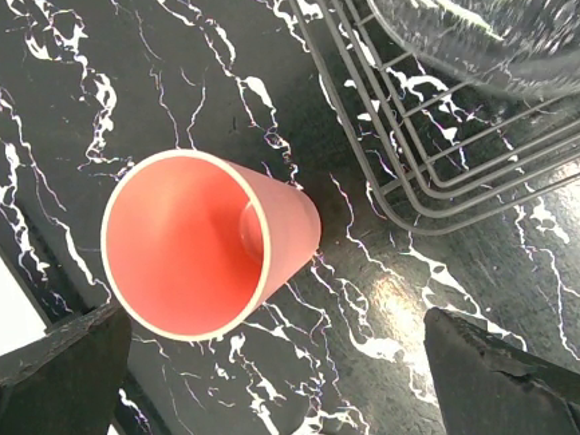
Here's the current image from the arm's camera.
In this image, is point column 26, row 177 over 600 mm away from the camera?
No.

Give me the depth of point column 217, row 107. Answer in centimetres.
36.7 cm.

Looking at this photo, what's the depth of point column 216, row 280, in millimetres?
311 mm.

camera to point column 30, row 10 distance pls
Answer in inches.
16.4 in.

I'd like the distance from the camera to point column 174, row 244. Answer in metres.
0.297 m.

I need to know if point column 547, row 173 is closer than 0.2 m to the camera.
No.

